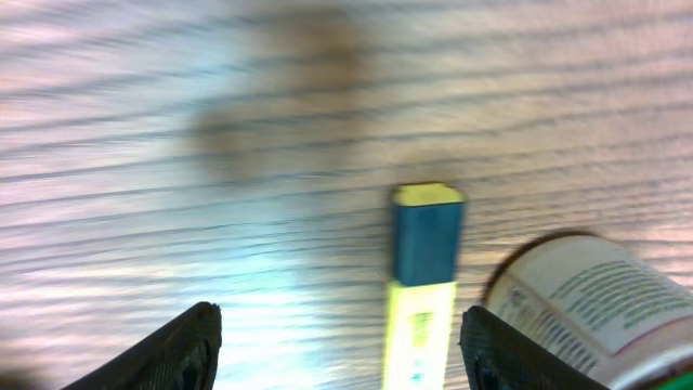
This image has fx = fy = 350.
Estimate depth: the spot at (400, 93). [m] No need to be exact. 0.11 m
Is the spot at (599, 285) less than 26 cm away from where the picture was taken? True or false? true
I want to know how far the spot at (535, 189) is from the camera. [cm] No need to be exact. 13 cm
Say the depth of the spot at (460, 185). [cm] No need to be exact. 13 cm
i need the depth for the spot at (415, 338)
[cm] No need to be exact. 14 cm
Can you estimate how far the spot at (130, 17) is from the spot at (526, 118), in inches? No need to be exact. 5 in
